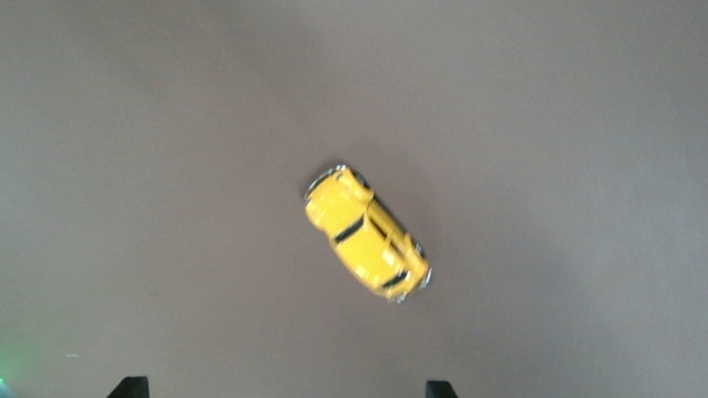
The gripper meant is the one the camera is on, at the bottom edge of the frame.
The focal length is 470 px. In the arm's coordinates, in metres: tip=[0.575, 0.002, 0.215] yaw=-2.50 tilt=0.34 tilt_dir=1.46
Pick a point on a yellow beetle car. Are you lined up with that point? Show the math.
Yellow beetle car: at (374, 246)
Going straight down, the gripper lands at: (363, 217)
Offset right in the picture ≈ 0.009 m
Offset up in the picture ≈ -0.019 m
Picture right, in the arm's axes = (cos(yaw), sin(yaw)) = (cos(-2.50), sin(-2.50)) = (-0.801, -0.598)
Picture up, in the arm's axes = (-sin(yaw), cos(yaw)) = (0.598, -0.801)
Move = offset right · picture right + offset up · picture up = 0.009 · (-0.801, -0.598) + (-0.019) · (0.598, -0.801) = (-0.019, 0.010) m
New position = tip + move = (0.575, 0.002) + (-0.019, 0.010) = (0.556, 0.012) m
Distance to move = √((-0.019)² + 0.010²) = 0.021 m
Lined up (within 0.02 m)? 0.021 ≥ 0.02, so no
